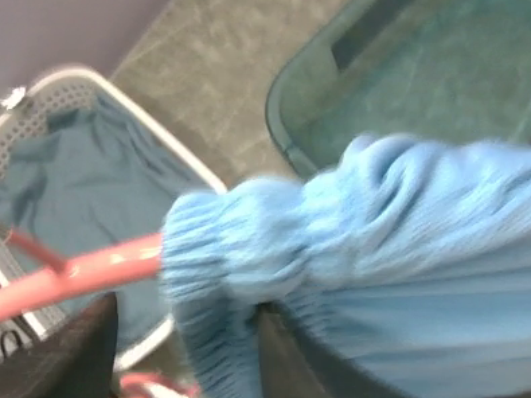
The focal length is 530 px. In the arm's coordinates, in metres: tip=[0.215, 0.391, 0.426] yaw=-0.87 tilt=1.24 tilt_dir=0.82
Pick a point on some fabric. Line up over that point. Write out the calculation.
Fabric: pixel (457, 270)
Spot straight below the gripper: (185, 306)
Gap right in the picture ≈ 0.073 m
Gap up in the picture ≈ 0.005 m
Picture right, in the arm's axes = (cos(yaw), sin(yaw)) = (cos(-0.87), sin(-0.87)) = (0.645, -0.764)
Picture up, in the arm's axes = (-sin(yaw), cos(yaw)) = (0.764, 0.645)
Move = gap right × picture right + gap up × picture up = 0.073 × (0.645, -0.764) + 0.005 × (0.764, 0.645) = (0.051, -0.053) m
Goal = tip + move = (0.215, 0.391) + (0.051, -0.053) = (0.266, 0.338) m
Distance to move = √(0.051² + (-0.053)²) = 0.074 m
Lined up before the move (within 0.02 m)? 0.074 ≥ 0.02, so no
